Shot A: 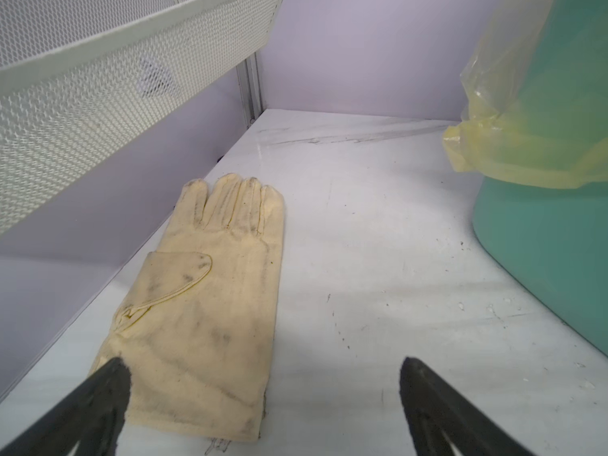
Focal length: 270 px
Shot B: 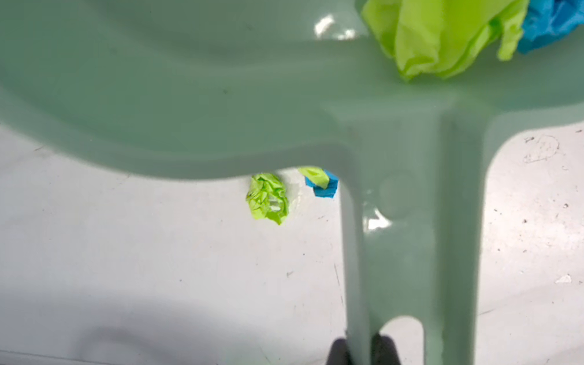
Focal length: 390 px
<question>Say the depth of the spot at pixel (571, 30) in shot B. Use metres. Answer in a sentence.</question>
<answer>That's 0.078 metres.</answer>
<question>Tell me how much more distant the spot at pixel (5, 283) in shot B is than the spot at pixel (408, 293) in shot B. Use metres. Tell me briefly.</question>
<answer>Approximately 0.224 metres.</answer>
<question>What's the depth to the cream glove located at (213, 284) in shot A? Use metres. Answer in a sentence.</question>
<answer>The camera is 0.234 metres from the cream glove located at (213, 284) in shot A.</answer>
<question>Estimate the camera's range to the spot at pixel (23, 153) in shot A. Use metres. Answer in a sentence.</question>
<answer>The spot at pixel (23, 153) in shot A sits about 0.097 metres away.</answer>
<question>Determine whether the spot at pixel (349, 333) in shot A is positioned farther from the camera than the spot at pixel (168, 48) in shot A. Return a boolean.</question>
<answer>true</answer>
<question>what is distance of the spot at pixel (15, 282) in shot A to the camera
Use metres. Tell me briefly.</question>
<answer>0.206 metres.</answer>
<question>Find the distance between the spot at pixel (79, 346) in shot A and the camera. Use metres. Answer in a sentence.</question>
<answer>I'd say 0.204 metres.</answer>
